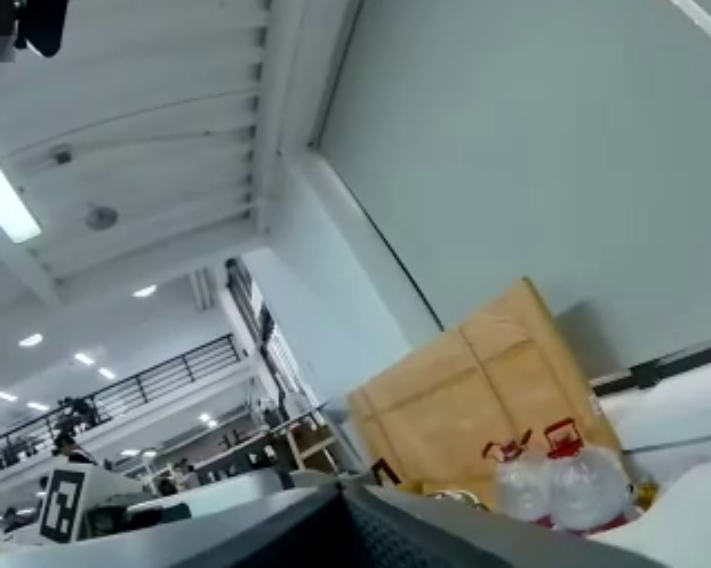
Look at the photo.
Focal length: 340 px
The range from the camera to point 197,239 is 3.1 metres.
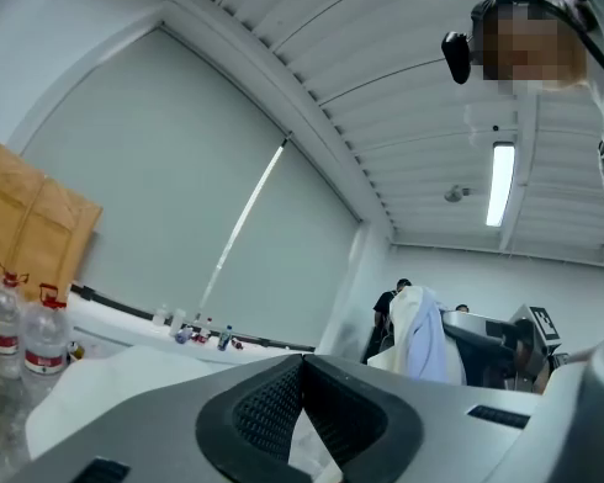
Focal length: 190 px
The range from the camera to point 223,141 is 1.6 metres.
